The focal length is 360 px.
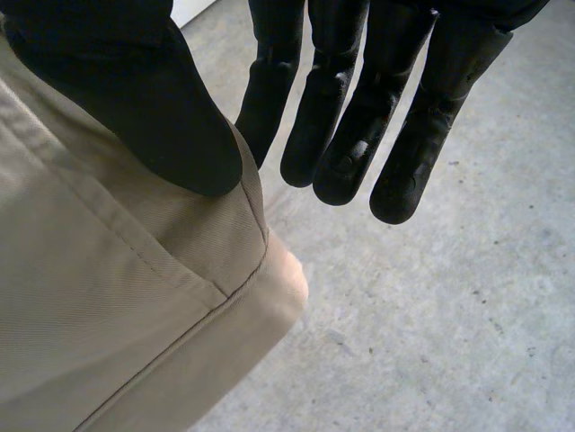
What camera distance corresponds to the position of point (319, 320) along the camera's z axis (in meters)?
0.743

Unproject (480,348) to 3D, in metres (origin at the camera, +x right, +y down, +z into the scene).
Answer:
(0.399, 0.276, 0.715)

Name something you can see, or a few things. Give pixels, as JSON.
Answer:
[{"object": "shorts", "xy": [118, 315]}]

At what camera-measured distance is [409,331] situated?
731mm

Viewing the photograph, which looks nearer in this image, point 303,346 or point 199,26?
point 303,346

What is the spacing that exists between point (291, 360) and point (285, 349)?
0.080 feet

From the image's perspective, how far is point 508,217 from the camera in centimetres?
80.7

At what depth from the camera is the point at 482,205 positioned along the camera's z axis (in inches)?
32.28

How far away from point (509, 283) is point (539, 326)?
9.7 cm

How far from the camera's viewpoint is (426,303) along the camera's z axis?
74.9 centimetres

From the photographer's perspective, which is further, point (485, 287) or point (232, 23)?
point (232, 23)

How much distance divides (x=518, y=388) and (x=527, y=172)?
0.485 m

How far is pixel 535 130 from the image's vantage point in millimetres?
883

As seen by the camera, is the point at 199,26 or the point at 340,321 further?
the point at 199,26

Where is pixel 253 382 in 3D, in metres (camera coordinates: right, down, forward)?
(-0.061, 0.339, 0.708)

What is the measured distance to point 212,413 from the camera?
690 mm

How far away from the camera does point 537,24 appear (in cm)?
100.9

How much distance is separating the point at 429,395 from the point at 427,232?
1.101 feet
